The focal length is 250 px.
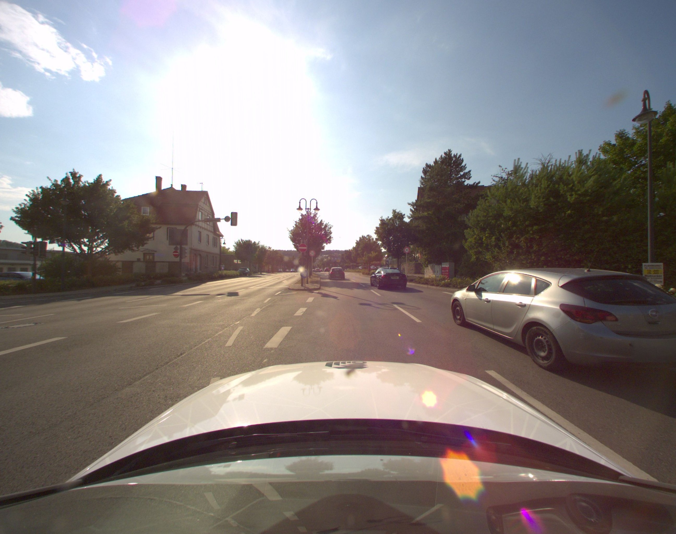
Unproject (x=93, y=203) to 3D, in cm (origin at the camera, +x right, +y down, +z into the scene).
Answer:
(-1983, -484, 2012)

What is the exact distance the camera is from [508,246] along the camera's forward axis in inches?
603

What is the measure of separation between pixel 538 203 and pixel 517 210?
125 cm

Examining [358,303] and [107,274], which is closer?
[358,303]

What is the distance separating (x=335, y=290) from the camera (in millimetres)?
15983

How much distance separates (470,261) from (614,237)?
7.67 metres

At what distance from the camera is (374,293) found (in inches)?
532

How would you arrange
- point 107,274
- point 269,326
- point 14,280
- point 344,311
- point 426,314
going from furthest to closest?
point 107,274 → point 14,280 → point 344,311 → point 426,314 → point 269,326

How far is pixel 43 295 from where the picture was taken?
51.7 ft

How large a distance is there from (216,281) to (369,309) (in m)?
25.3

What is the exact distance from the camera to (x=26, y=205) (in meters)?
18.1

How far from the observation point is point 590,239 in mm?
11185

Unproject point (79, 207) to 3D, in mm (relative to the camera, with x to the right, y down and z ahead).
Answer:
(-19418, -4213, 18669)

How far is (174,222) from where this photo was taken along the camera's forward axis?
1204 inches

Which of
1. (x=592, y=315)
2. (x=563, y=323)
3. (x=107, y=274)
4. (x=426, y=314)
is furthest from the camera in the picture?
(x=107, y=274)

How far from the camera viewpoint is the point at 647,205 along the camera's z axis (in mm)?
8230

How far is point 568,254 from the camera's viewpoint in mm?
12017

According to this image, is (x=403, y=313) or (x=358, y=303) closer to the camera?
(x=403, y=313)

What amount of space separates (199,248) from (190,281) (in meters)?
10.2

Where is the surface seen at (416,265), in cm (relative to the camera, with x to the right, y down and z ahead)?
(1066, 0, 3668)

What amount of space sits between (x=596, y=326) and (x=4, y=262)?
6264 centimetres

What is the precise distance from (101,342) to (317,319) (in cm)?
468

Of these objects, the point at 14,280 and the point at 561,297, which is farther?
the point at 14,280
